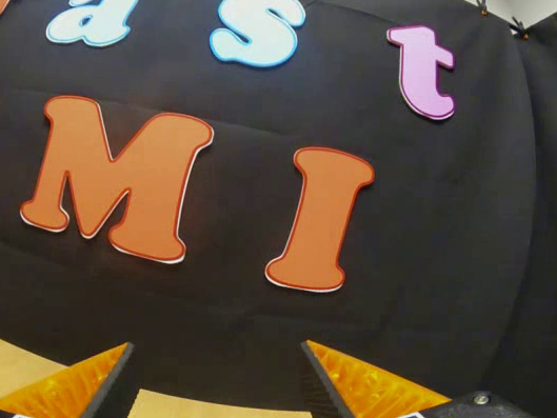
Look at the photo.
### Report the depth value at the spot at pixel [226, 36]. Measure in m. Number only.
0.624

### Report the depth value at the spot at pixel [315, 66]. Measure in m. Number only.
0.647

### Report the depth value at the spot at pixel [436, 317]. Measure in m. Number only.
0.686

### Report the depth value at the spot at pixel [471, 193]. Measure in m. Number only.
0.701

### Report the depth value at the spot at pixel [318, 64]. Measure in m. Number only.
0.649

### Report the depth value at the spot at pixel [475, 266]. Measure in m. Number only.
0.701

